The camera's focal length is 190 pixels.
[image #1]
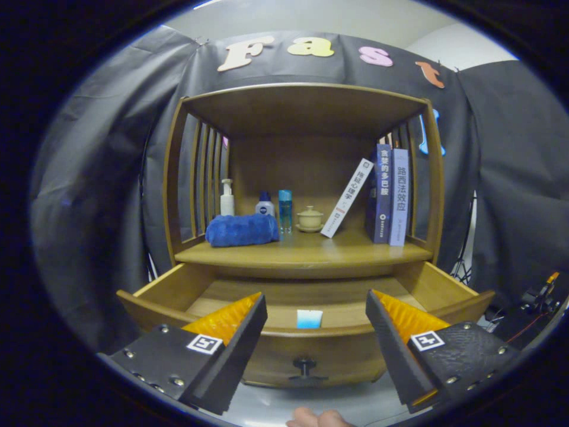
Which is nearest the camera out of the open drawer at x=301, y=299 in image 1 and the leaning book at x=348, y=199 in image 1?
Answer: the open drawer
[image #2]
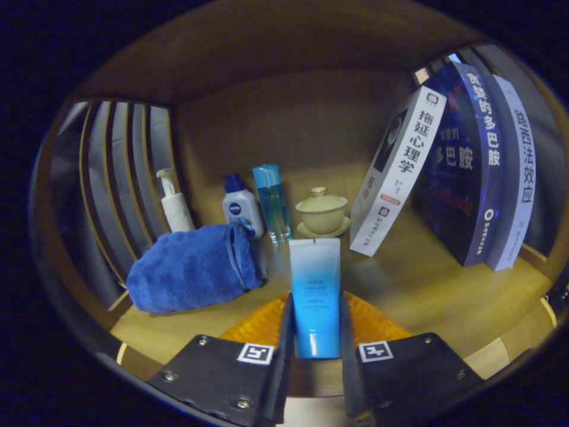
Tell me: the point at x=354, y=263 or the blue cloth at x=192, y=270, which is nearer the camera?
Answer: the blue cloth at x=192, y=270
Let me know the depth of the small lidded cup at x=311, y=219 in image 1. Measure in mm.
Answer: about 600 millimetres
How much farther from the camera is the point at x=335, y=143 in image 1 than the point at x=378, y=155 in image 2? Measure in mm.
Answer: 376 millimetres
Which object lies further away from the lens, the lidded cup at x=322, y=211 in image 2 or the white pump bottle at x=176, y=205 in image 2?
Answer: the white pump bottle
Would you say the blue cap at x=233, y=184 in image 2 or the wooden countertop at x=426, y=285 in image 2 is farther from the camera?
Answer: the blue cap
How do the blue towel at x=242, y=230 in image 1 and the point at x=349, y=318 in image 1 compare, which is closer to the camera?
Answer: the point at x=349, y=318 in image 1
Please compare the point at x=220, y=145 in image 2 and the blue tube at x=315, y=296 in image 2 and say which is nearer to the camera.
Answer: the blue tube at x=315, y=296 in image 2
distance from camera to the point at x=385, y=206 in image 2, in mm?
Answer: about 207 millimetres
